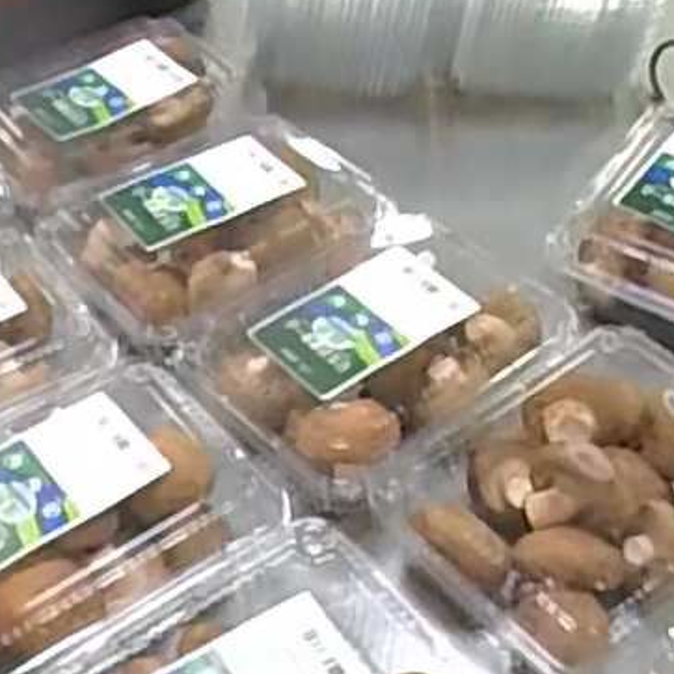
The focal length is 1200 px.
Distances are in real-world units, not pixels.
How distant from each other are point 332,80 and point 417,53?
0.063 meters

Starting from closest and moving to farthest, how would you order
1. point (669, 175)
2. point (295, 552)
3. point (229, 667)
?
point (229, 667) < point (295, 552) < point (669, 175)

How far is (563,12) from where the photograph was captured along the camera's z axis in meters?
0.762

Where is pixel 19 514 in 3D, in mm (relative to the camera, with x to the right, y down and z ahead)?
(-134, 75, 503)

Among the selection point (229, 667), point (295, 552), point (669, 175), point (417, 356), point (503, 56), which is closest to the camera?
point (229, 667)

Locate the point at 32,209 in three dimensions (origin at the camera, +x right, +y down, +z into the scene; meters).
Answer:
(-0.177, -0.074, 0.683)

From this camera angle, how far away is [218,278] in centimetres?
62.8

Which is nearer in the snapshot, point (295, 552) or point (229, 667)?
point (229, 667)

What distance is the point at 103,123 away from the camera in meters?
0.705

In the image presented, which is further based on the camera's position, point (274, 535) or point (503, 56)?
point (503, 56)

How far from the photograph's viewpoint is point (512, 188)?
80.3cm

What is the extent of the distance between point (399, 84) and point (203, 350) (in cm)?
32.2

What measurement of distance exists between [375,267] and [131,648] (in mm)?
224

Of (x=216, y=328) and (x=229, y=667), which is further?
(x=216, y=328)

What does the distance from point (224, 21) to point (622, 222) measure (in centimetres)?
41.0

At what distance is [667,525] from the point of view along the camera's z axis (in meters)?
0.526

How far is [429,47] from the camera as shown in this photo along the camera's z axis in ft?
2.651

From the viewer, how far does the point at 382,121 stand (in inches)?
32.36

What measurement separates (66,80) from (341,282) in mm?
248

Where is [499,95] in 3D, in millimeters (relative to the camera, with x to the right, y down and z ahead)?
(109, -163, 811)

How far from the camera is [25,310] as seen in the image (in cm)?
59.2

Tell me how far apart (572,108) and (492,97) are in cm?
5.3

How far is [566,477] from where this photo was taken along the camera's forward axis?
53.5 centimetres
